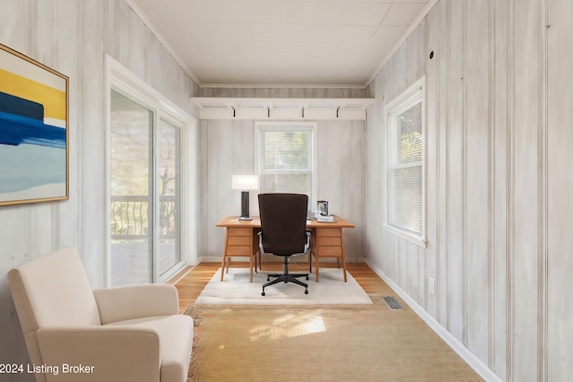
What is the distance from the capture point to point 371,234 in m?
4.17

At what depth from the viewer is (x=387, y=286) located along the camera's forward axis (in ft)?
11.2

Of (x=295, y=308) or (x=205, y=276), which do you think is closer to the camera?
(x=295, y=308)

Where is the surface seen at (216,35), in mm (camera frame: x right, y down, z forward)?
(-708, -1583, 2957)

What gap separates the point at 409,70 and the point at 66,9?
277 cm

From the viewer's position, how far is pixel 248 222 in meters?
3.74

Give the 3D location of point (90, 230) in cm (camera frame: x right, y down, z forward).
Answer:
(-129, 26, 193)

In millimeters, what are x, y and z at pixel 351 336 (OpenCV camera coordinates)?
(515, 1151, 2319)

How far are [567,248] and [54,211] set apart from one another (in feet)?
8.25

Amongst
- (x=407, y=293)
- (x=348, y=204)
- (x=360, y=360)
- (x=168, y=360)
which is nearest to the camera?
(x=168, y=360)

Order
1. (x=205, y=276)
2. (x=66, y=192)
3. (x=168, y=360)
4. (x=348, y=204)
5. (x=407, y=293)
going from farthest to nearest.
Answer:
1. (x=348, y=204)
2. (x=205, y=276)
3. (x=407, y=293)
4. (x=66, y=192)
5. (x=168, y=360)

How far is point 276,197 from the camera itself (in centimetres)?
306

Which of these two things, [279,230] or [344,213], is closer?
[279,230]

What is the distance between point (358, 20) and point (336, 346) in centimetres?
279

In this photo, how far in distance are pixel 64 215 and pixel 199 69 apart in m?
2.80

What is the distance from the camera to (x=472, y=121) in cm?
189

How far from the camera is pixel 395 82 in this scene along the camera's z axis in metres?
3.28

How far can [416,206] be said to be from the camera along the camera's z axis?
9.38 ft

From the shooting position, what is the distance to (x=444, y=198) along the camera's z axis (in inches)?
88.3

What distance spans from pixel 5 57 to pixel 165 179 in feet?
7.31

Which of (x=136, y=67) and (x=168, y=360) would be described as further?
(x=136, y=67)

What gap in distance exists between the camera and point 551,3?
132 cm

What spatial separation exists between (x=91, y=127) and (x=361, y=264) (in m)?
3.77
